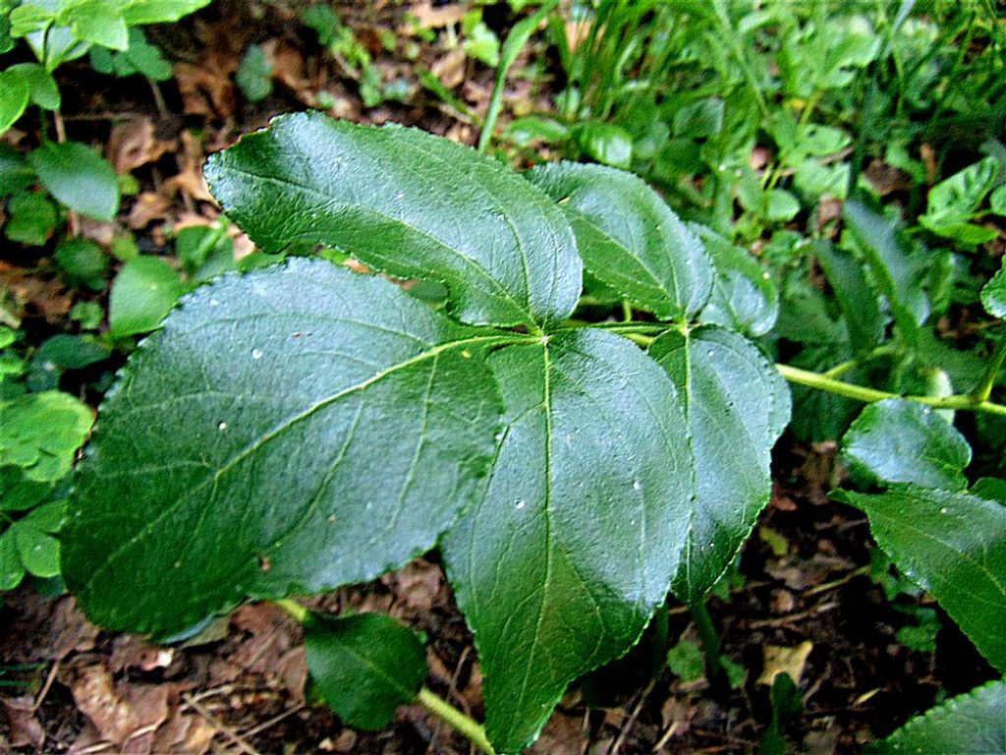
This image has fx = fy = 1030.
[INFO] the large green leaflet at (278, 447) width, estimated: 4.9cm
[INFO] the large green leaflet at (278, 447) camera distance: 15.3cm
